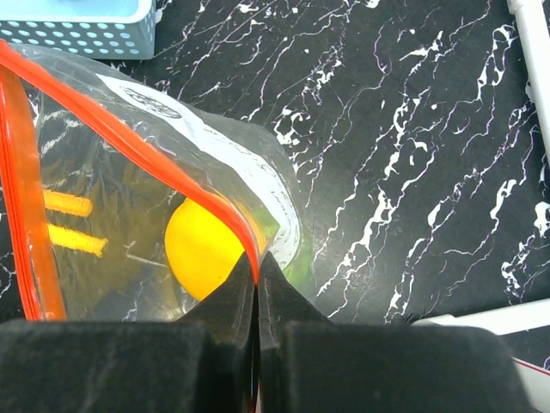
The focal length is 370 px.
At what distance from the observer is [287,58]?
0.410 metres

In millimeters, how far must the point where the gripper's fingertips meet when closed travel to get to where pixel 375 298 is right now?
280

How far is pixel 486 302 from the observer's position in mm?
408

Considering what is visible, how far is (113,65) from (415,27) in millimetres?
338

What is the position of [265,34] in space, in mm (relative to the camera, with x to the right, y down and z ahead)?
(-10, -188, 409)

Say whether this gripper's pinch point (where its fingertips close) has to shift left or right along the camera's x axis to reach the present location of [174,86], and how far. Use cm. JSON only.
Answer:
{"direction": "left", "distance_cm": 9.9}

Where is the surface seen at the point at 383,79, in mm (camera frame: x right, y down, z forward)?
(121, -141, 420)

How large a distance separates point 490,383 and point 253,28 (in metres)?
0.433

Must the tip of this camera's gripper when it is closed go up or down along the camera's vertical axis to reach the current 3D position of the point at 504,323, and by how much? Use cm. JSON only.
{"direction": "down", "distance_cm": 9.7}

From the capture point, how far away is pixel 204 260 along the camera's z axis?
17.8cm

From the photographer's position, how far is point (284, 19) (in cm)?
41.4

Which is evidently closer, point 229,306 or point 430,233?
point 229,306

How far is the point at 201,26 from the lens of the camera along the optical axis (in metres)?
0.402

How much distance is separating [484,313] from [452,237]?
8.3 cm

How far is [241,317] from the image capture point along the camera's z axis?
0.084m

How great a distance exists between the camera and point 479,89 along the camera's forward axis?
1.420 ft

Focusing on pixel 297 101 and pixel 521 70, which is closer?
pixel 297 101

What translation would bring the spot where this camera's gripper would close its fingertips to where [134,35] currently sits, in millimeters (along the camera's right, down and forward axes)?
(-117, -172, 176)

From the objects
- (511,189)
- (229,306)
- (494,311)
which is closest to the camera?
(229,306)

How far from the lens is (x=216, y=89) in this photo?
0.397m

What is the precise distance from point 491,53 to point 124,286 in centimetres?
46.4

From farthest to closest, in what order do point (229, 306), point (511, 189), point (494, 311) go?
1. point (511, 189)
2. point (494, 311)
3. point (229, 306)

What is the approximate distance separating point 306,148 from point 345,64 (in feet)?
0.349

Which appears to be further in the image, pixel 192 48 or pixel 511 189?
pixel 511 189

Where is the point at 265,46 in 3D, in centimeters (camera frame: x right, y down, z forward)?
(-1.0, -17.5, 40.8)

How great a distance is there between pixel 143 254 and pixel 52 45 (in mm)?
229

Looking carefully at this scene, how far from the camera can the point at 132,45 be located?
1.110 feet
